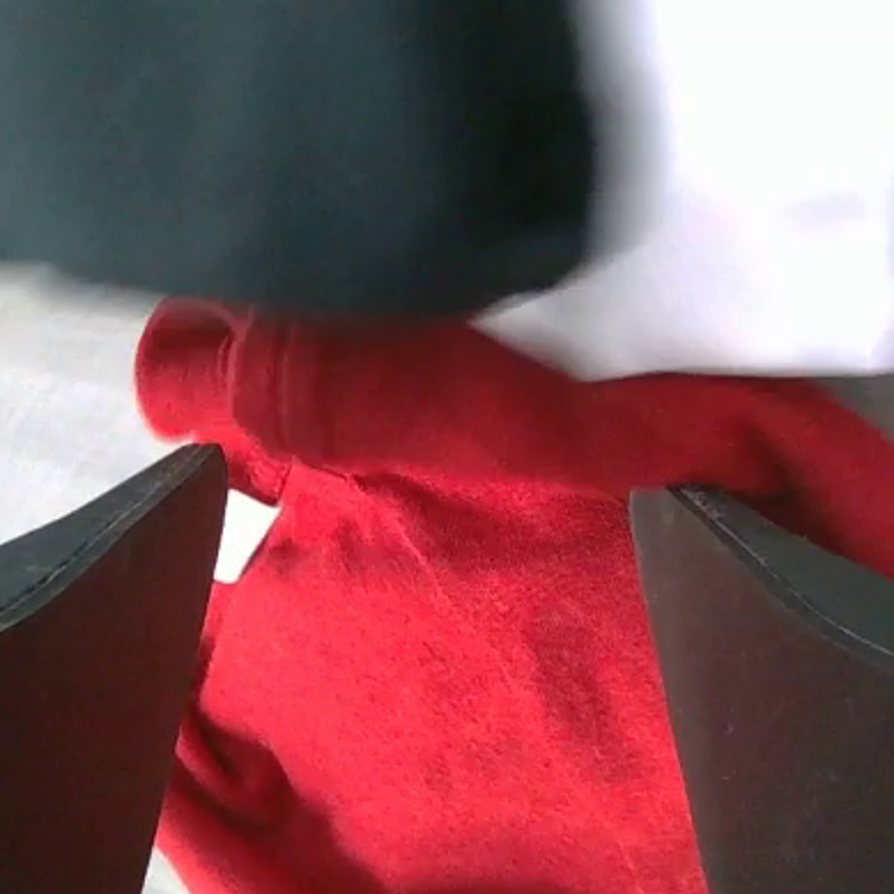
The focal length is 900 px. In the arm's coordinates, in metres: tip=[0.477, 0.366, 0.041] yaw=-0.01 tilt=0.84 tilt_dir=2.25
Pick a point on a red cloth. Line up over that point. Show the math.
Red cloth: at (426, 738)
Spot straight below the gripper: (425, 479)
Gap right in the image ≈ -0.009 m
Gap up in the image ≈ -0.063 m
Image right, in the arm's axes = (cos(yaw), sin(yaw)) = (cos(-0.01), sin(-0.01)) = (1.000, -0.010)
Image up, in the arm's axes = (-sin(yaw), cos(yaw)) = (0.010, 1.000)
Move = gap right × image right + gap up × image up = -0.009 × (1.000, -0.010) + (-0.063) × (0.010, 1.000) = (-0.010, -0.063) m
Target = tip + move = (0.477, 0.366) + (-0.010, -0.063) = (0.467, 0.303) m
Length of the move = √((-0.010)² + (-0.063)²) = 0.064 m
Already lined up (within 0.02 m)? 0.064 ≥ 0.02, so no
